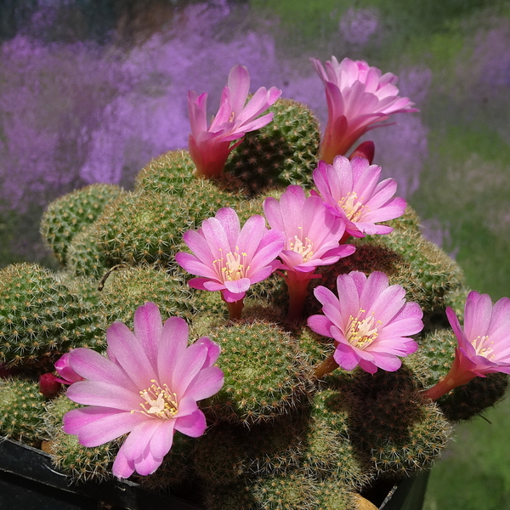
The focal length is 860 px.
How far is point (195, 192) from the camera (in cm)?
28.0
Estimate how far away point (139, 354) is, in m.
0.21
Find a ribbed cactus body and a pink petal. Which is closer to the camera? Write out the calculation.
Ribbed cactus body: at (257, 372), depth ≈ 22.5 cm
Pink petal: at (99, 424), depth ≈ 20.4 cm
Compare the depths: 20.4 < 22.5
Answer: pink petal
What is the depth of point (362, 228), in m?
0.24
